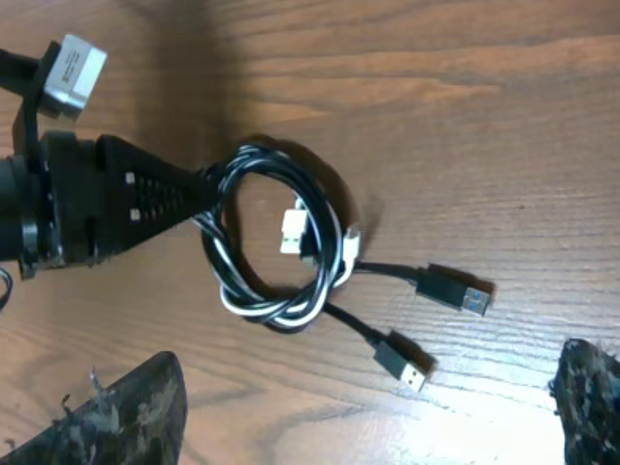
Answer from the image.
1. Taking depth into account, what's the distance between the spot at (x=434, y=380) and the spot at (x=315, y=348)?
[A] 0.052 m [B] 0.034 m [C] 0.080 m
C
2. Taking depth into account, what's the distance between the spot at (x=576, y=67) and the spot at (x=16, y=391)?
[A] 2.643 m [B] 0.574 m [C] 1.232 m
B
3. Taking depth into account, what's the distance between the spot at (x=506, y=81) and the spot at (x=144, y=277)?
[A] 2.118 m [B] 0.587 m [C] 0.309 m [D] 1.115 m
C
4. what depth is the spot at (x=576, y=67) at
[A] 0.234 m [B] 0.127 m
A
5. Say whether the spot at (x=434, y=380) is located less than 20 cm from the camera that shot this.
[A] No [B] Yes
A
